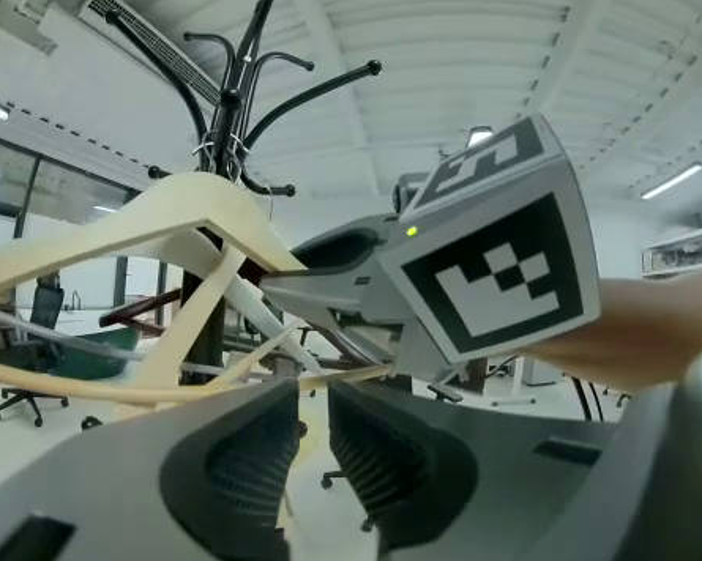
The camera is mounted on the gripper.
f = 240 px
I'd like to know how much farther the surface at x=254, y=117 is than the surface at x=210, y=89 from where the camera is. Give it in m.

1.02 metres

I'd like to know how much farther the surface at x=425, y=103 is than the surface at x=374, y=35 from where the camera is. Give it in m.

1.04 metres

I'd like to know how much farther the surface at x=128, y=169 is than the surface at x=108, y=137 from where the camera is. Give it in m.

1.17 metres

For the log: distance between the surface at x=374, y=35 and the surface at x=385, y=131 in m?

1.77 metres

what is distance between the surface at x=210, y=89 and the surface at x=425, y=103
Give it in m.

2.84 metres

